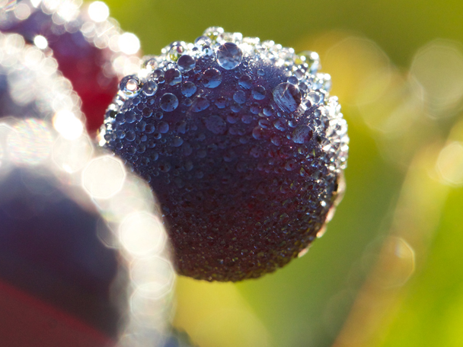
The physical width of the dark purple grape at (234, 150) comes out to 0.014 m.
